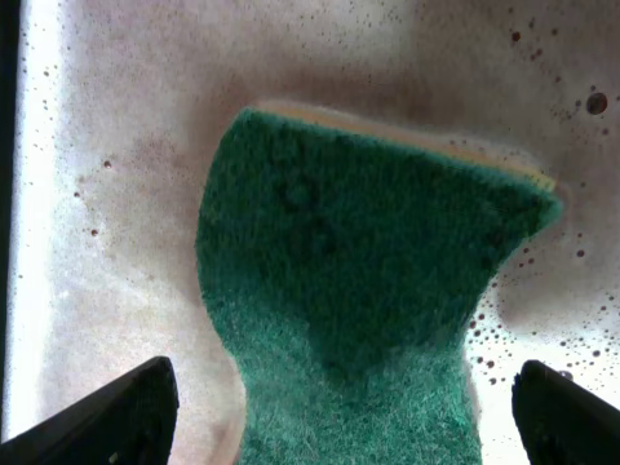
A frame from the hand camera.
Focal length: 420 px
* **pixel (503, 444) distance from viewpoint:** 0.115 metres
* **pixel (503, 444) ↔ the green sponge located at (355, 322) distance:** 0.068 metres
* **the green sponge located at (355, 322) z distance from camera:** 0.087 metres
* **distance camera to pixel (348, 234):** 0.083 metres
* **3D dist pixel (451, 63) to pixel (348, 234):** 0.048 metres
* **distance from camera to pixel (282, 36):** 0.098 metres
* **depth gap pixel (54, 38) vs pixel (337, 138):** 0.024 metres
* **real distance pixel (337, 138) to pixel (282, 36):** 0.035 metres
